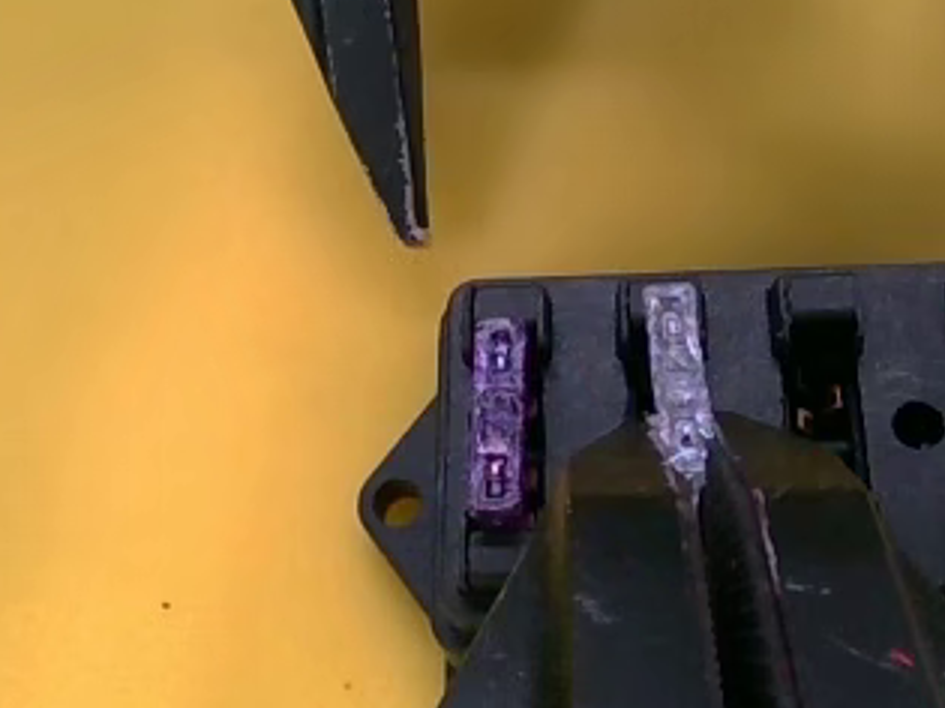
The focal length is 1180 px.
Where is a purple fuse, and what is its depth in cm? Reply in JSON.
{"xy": [502, 343], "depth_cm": 11.5}
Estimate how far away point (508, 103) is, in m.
0.16
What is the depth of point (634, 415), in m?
0.12
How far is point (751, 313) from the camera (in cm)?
11.8
